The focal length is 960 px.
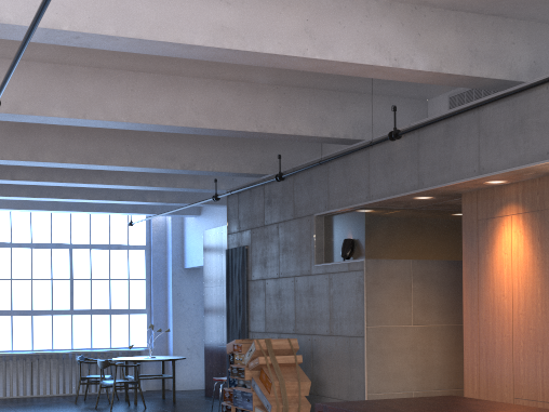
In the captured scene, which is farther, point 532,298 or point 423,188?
point 423,188

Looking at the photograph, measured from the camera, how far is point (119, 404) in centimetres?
1668

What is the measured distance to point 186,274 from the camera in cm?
1981

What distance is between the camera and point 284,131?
1019 centimetres

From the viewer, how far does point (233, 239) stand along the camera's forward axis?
13.7m

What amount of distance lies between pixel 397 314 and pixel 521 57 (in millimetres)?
3214

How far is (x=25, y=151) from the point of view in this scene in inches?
473

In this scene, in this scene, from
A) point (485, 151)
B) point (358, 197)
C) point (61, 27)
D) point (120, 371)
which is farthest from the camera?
point (120, 371)

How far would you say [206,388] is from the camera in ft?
59.2

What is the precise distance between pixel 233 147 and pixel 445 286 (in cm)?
401

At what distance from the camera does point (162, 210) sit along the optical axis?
60.8 ft

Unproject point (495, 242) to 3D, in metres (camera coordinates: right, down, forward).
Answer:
(1.99, 0.33, 8.53)

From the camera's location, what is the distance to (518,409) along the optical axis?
6.02 meters

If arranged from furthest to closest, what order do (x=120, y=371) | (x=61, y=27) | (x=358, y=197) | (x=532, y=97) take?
(x=120, y=371) > (x=358, y=197) > (x=532, y=97) > (x=61, y=27)

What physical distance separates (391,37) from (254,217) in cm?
582

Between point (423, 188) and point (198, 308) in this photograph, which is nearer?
point (423, 188)

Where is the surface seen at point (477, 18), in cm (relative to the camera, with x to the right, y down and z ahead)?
(162, -149, 774)

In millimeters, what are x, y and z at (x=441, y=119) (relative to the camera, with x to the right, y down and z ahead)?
(1454, -750, 8373)

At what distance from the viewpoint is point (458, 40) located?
7.66 meters

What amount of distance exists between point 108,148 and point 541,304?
6440 millimetres

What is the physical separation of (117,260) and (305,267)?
364 inches

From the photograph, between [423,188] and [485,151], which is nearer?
[485,151]

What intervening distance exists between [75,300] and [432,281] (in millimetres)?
10949
